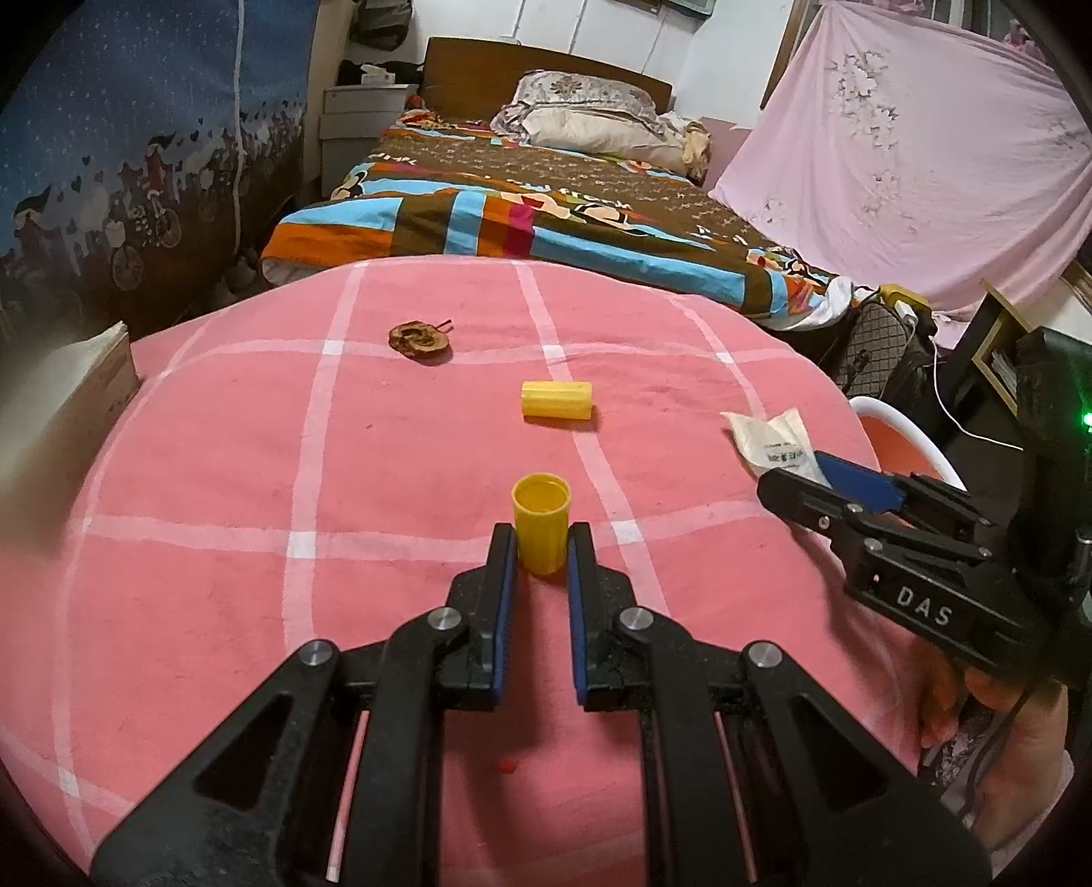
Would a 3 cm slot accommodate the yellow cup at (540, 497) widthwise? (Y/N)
Y
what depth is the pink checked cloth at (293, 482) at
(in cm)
12.6 cm
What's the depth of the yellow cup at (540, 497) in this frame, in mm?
112 mm
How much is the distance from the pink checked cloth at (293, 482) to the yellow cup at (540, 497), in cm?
8.6 cm
